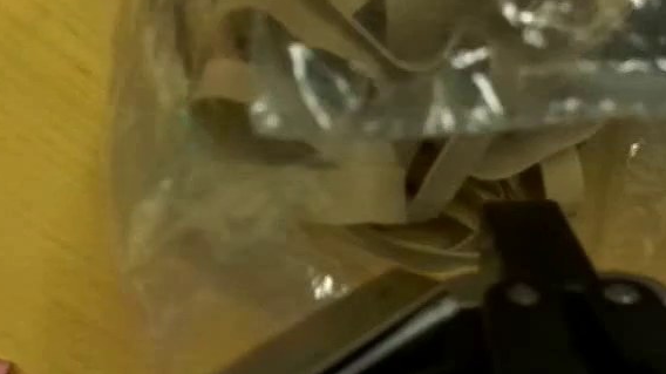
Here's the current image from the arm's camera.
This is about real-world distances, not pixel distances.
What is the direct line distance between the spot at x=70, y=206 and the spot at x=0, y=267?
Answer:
0.037 metres
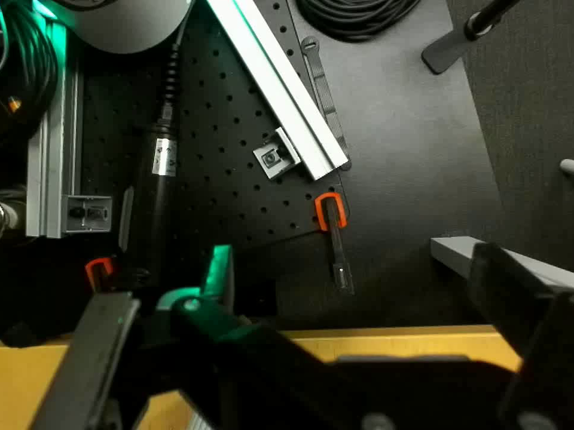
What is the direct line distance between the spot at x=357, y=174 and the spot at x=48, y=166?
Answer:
0.330 metres
